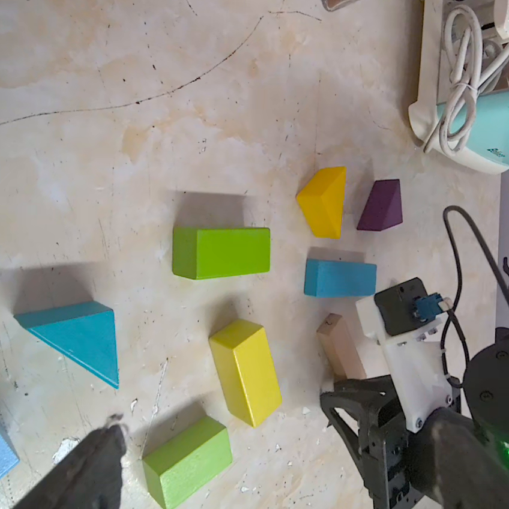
Input: In a mirrored copy of the camera image, which side of the small yellow cube at (241, 352) would the light blue cube at (329, 277) appear on: right or left?
Output: left
Input: If the small yellow cube at (241, 352) started tipping sideways toward the light blue cube at (329, 277), which side of the small yellow cube at (241, 352), left or right as the camera sees it, would need a brace?
Output: right
